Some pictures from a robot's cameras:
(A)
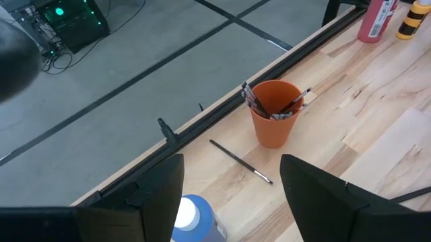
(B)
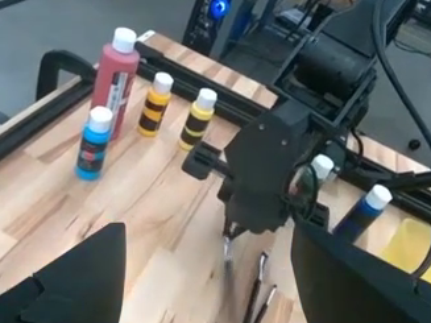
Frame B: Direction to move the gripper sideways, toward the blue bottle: left.
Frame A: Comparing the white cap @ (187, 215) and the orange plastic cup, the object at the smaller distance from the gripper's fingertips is the white cap.
